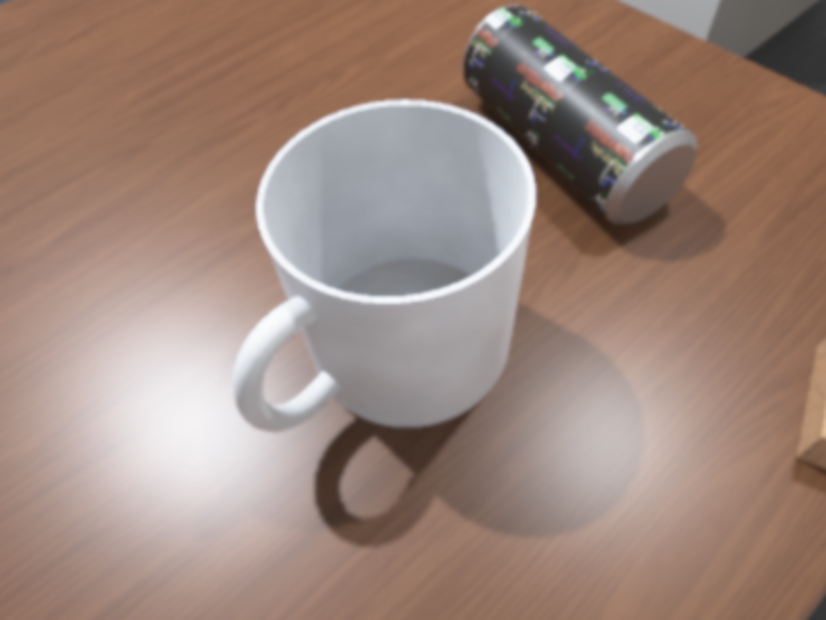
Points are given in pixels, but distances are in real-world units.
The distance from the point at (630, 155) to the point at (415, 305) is 6 inches.
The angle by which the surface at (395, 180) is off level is 89°.
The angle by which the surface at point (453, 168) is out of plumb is 1°.
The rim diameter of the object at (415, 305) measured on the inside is 4 inches.
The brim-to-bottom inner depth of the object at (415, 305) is 4 inches.
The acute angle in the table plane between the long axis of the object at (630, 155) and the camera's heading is 26°.
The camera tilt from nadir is 35°.
